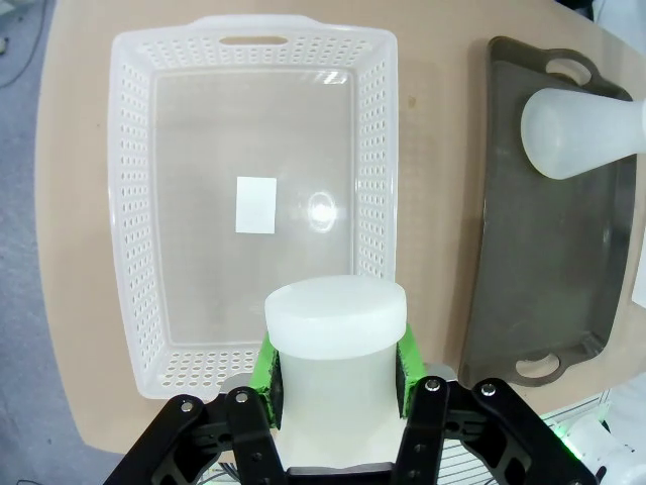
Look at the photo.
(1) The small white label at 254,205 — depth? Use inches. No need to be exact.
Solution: Around 13 inches.
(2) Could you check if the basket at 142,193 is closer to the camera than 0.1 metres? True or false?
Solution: False
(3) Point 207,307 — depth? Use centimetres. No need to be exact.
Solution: 33 centimetres from the camera.
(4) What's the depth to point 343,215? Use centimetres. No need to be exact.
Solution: Maybe 34 centimetres.
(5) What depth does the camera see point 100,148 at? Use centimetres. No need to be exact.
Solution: 29 centimetres, roughly.
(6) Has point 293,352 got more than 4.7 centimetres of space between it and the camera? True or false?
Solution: True
